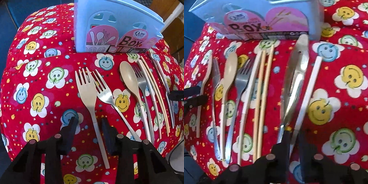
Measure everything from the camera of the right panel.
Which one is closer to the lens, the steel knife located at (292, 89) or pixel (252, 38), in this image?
steel knife located at (292, 89)
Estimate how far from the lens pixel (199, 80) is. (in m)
0.227
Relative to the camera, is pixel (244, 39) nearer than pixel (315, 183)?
no
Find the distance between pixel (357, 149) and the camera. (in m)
0.093
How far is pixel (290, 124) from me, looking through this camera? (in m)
0.129
